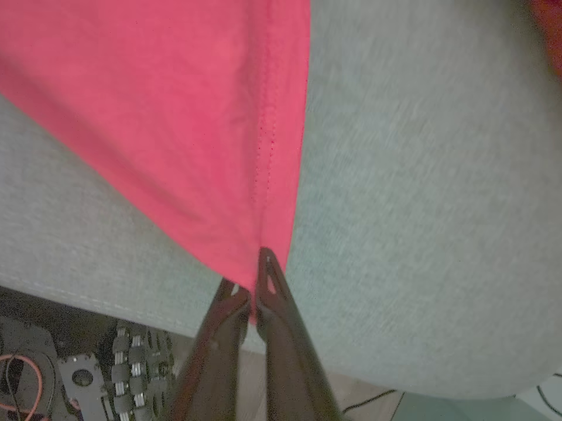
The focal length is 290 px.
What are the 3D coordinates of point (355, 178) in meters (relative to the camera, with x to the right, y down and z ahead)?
(0.038, -0.017, 0.157)

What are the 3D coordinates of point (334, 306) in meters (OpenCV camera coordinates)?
(0.031, 0.056, 0.167)

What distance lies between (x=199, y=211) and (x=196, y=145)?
30mm

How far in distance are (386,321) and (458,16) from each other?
173 mm

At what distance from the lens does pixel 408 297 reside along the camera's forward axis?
7.07 inches

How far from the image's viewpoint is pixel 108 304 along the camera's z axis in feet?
0.455

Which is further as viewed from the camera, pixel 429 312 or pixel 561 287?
pixel 561 287

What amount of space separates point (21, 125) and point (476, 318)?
11.12 inches

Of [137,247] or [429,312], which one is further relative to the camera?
[429,312]

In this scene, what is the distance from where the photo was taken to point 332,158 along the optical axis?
5.97 inches

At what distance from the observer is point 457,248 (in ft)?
0.603

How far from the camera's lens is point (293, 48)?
13.2 centimetres

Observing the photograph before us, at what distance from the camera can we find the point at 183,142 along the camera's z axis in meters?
0.128

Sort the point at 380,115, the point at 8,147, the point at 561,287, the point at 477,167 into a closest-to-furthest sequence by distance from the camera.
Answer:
the point at 8,147, the point at 380,115, the point at 477,167, the point at 561,287

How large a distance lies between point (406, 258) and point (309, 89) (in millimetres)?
108

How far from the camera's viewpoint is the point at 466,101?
6.74 inches

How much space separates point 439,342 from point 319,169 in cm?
14.7

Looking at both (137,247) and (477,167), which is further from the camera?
(477,167)

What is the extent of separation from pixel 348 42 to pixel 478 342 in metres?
0.214

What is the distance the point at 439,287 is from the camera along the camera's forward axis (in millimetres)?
185

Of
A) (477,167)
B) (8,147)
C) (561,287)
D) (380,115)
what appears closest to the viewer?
(8,147)

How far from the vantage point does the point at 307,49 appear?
0.444 feet

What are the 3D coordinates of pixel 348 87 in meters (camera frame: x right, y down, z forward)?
(0.032, -0.060, 0.149)
